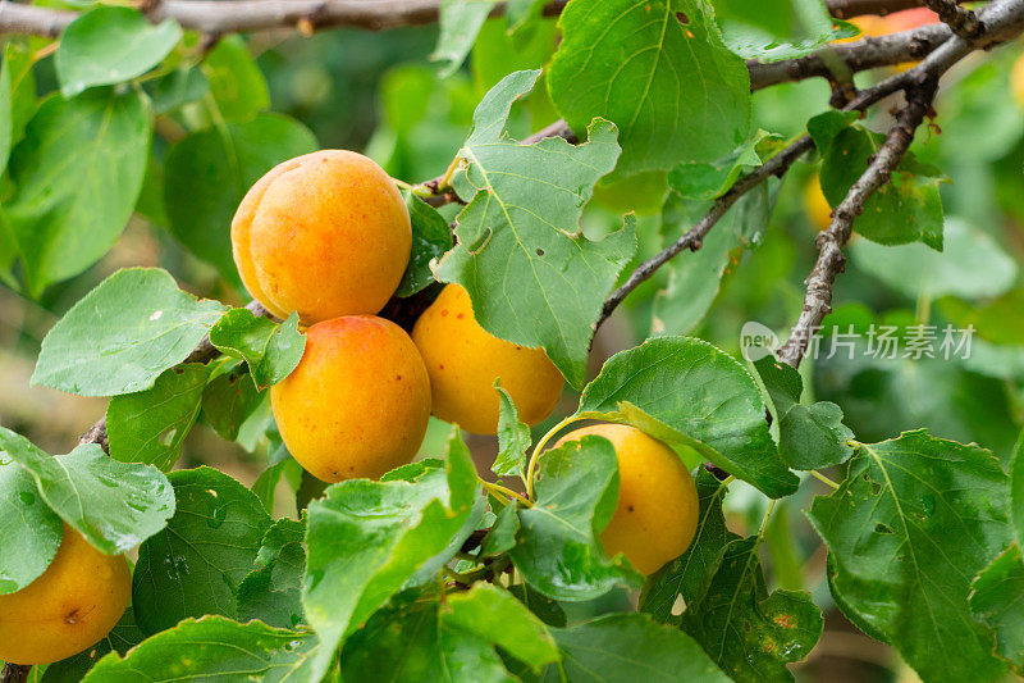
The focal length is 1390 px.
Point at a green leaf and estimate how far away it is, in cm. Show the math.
Pixel: (534, 233)
Edge pixels: (508, 77), (570, 382)
Size in pixels = sqrt((570 - 508)^2 + (382 - 77)^2) = 311 px
Real size ≈ 7.7 cm
Depth = focal length * real size / size in pixels = 1390 * 7.7 / 311 = 34.4 cm
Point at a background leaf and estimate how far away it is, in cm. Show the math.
Pixel: (124, 335)
Edge pixels: (32, 376), (216, 301)
Size in pixels = sqrt((216 - 32)^2 + (376 - 301)^2) = 199 px
Real size ≈ 5.4 cm
Depth = focal length * real size / size in pixels = 1390 * 5.4 / 199 = 37.7 cm
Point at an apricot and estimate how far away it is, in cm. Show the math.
Pixel: (323, 237)
Edge pixels: (234, 262), (407, 212)
Size in pixels = sqrt((407 - 234)^2 + (262 - 212)^2) = 180 px
Real size ≈ 4.6 cm
Depth = focal length * real size / size in pixels = 1390 * 4.6 / 180 = 35.5 cm
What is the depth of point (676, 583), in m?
0.354
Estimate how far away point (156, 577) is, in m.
0.363
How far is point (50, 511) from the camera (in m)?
0.340
